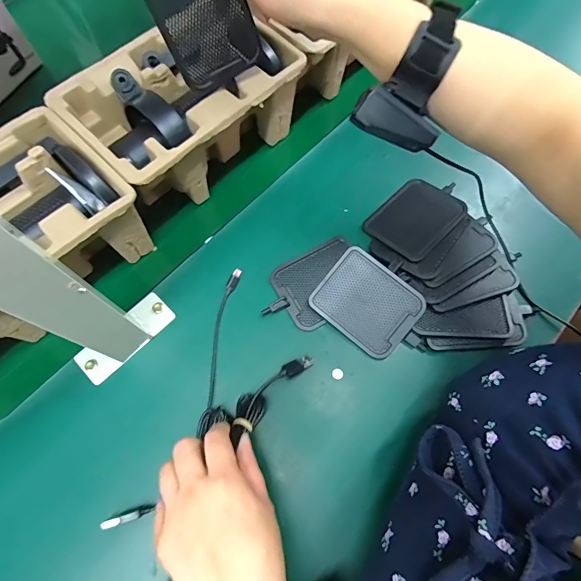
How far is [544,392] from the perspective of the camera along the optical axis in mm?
217

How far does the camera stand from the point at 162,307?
39.8 cm

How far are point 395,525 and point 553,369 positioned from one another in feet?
0.455

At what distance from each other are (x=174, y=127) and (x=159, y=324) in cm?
20.1

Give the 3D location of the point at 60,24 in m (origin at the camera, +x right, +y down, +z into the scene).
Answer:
(-0.560, -0.648, 0.924)

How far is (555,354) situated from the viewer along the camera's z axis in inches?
9.38

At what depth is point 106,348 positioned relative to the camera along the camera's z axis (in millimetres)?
331

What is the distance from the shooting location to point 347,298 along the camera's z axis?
0.393 metres

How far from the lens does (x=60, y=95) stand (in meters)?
0.370

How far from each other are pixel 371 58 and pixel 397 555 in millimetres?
351

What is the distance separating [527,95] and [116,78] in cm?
37.3

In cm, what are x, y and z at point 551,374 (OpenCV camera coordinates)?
(15.4, 4.9, 22.4)

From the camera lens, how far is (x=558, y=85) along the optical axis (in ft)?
0.904

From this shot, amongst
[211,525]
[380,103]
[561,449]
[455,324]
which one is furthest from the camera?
[455,324]

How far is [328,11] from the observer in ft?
0.937

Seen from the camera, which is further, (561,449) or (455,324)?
(455,324)

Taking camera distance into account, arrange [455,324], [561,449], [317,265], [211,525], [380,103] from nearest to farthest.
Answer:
1. [561,449]
2. [211,525]
3. [380,103]
4. [455,324]
5. [317,265]

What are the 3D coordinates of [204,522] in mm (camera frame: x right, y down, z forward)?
(-53, 144, 236)

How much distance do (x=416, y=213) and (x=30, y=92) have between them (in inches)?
21.88

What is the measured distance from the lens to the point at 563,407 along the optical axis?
0.205 meters

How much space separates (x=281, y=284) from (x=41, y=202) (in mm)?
253

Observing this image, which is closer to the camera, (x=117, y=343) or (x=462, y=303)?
(x=117, y=343)

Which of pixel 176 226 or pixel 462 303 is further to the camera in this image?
pixel 176 226
